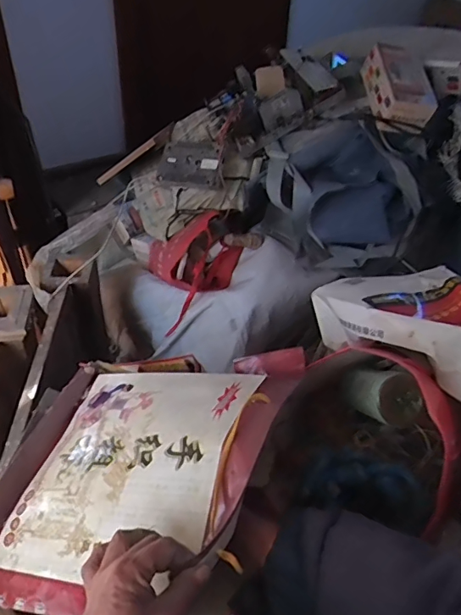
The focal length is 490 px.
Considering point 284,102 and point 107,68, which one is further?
point 107,68

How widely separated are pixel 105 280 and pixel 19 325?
465 mm

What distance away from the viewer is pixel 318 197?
1127 mm

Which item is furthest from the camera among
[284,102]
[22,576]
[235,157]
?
[235,157]

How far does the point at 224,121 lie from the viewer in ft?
4.191

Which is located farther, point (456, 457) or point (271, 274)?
point (271, 274)

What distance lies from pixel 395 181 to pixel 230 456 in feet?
3.032

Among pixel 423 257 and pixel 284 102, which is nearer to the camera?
pixel 284 102

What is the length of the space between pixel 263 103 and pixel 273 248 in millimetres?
356

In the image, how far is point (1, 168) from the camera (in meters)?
1.879

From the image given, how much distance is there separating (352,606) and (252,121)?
1.084 m

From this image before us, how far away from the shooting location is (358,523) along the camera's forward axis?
461mm

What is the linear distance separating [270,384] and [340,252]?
2.528ft

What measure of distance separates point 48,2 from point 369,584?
1.993 meters

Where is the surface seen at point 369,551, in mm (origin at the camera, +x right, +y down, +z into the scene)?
(114, 202, 405)

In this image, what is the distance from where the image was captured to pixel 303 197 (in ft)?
3.884

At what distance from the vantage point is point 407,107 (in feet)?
3.672

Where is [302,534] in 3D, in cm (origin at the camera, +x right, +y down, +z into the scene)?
(6.7, 21.1, 45.7)

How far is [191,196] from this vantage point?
4.228ft

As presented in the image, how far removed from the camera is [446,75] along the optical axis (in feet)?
3.973

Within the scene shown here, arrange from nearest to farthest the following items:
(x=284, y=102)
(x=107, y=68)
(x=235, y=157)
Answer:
1. (x=284, y=102)
2. (x=235, y=157)
3. (x=107, y=68)

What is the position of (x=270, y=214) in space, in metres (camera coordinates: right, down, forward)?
(0.112, -0.258, 1.367)

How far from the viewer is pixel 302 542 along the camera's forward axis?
17.76 inches
